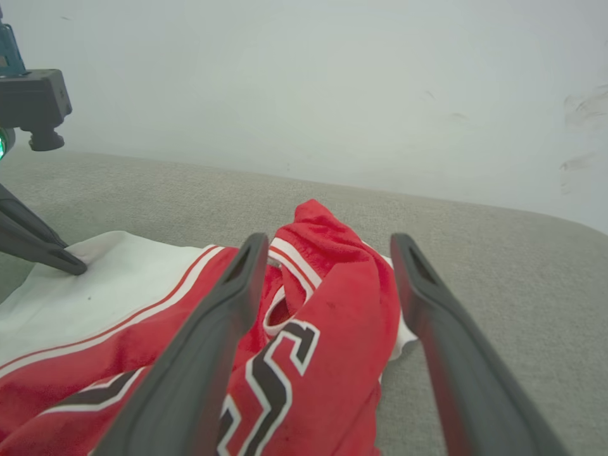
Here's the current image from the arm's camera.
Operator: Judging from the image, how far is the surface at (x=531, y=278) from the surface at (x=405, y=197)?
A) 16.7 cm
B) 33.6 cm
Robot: A) 16.7 cm
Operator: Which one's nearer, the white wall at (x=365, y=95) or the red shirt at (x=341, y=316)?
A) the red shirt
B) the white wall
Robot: A) the red shirt
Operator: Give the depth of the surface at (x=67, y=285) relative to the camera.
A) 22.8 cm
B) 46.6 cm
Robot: A) 22.8 cm
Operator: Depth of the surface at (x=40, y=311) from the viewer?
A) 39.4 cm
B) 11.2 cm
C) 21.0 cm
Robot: C) 21.0 cm
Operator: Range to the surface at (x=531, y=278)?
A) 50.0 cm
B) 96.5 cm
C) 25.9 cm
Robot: C) 25.9 cm
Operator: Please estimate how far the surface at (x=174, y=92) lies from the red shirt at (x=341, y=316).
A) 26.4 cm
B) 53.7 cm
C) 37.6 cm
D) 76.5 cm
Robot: B) 53.7 cm
